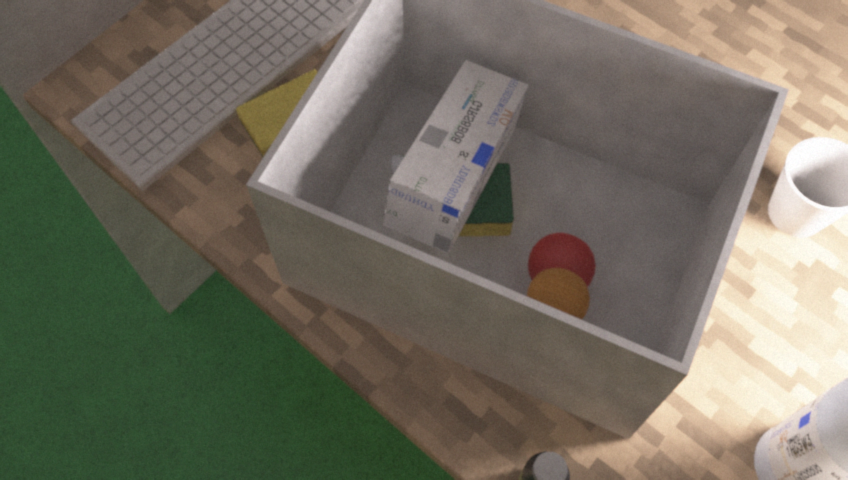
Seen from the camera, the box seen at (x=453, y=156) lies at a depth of 86.4 centimetres.
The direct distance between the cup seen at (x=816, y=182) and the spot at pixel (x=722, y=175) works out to 12.6 centimetres.
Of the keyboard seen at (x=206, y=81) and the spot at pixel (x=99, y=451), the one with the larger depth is the spot at pixel (x=99, y=451).
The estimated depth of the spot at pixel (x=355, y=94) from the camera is 92.0 centimetres.
